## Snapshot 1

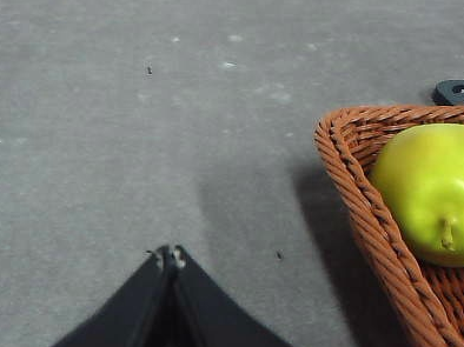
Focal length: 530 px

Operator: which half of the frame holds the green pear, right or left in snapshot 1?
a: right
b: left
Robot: a
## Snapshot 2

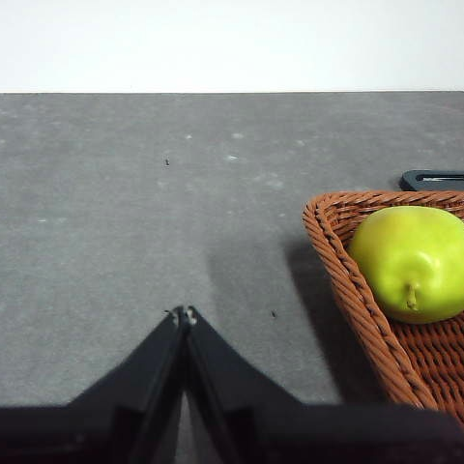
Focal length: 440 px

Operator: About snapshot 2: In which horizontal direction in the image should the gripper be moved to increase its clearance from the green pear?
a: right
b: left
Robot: b
